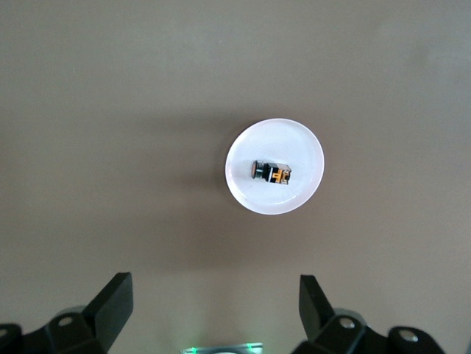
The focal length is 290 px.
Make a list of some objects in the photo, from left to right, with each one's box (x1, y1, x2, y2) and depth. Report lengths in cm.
white plate: [225, 118, 324, 215], 52.5 cm
small black orange battery: [252, 160, 291, 184], 51.2 cm

